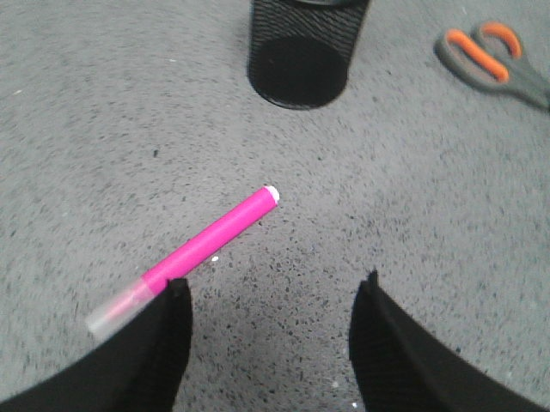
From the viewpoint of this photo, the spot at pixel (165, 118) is 0.315 m away.
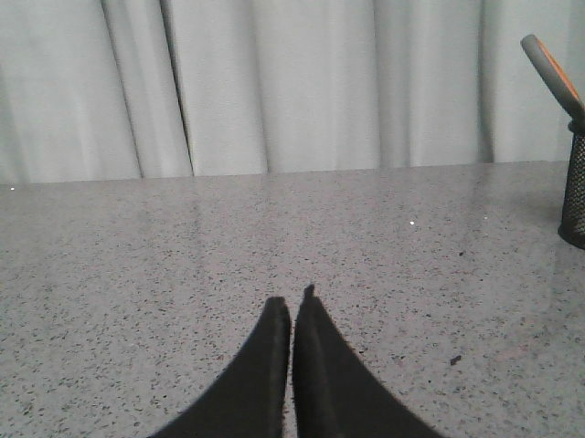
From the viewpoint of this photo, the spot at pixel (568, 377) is 0.235 m away.
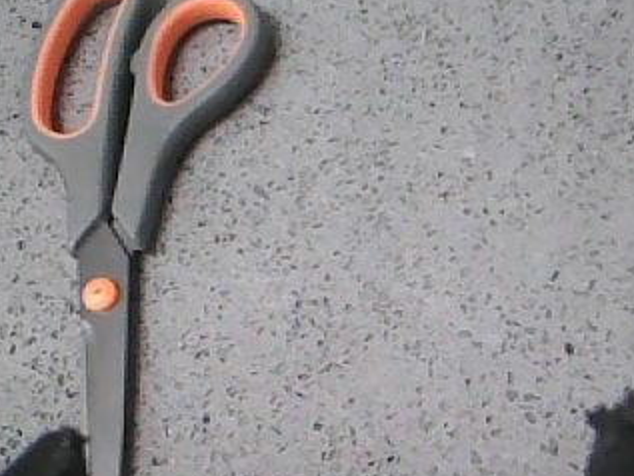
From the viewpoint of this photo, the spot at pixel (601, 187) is 0.266 m away.
